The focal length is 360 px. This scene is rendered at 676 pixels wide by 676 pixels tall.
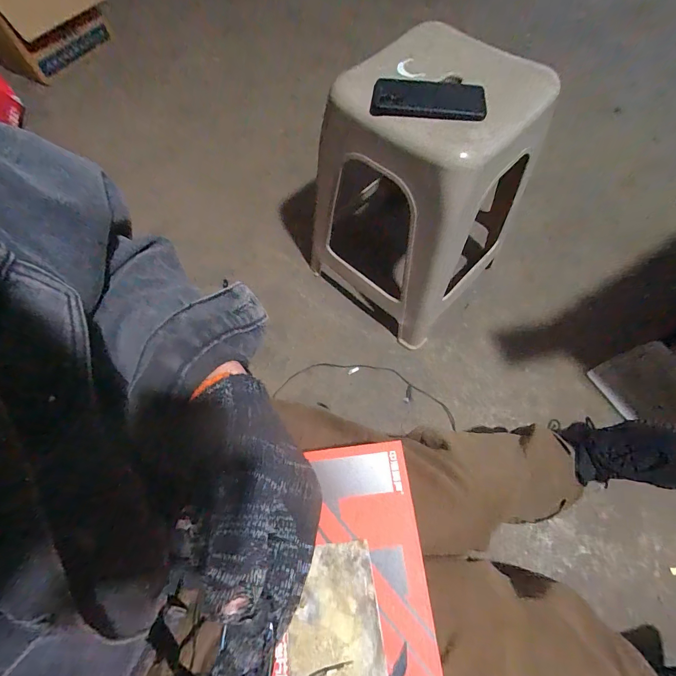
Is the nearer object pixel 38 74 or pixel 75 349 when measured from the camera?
pixel 75 349

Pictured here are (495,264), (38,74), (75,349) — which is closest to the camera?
(75,349)

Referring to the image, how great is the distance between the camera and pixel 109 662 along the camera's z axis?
234mm

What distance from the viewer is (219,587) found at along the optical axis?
14.6 centimetres

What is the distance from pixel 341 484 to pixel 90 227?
28.2 cm

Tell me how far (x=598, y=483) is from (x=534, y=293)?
0.456m

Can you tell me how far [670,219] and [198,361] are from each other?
1.253 metres

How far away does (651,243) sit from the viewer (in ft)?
3.190

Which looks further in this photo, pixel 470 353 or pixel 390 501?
pixel 470 353

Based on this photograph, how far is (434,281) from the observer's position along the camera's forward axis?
0.731m

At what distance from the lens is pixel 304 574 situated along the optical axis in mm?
180

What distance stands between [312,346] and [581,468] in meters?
0.575

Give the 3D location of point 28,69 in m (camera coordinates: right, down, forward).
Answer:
(-0.953, -0.827, 1.102)

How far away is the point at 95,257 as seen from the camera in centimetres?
25.5

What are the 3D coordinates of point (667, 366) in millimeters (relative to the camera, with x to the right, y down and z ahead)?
(666, 58, 724)

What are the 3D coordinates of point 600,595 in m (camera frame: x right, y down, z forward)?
(0.467, 0.459, 0.639)

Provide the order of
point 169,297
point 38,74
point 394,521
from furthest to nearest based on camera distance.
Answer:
1. point 38,74
2. point 394,521
3. point 169,297

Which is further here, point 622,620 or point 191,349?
point 622,620

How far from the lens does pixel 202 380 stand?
223 millimetres

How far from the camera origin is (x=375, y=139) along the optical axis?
53.1 centimetres

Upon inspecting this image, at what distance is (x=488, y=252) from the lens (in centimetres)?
91.5

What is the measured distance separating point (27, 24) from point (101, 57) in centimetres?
30.6

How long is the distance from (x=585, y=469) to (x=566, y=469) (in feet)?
0.295
